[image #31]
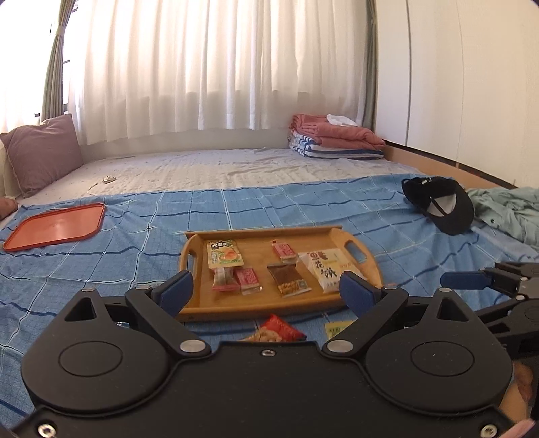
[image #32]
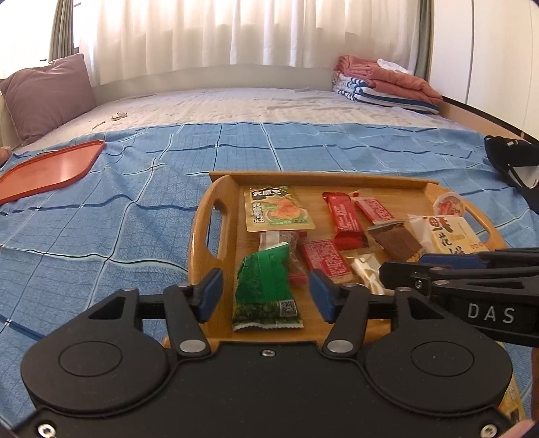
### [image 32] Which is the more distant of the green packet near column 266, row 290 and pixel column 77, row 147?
Pixel column 77, row 147, I'd say.

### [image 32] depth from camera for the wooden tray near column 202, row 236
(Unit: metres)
Estimated at 0.208 m.

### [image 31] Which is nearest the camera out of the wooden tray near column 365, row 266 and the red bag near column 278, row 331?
It looks like the red bag is nearer.

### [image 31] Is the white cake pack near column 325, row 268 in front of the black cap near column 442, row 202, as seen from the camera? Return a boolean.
true

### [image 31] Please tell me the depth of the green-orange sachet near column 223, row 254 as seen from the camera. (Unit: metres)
0.491 m, roughly.

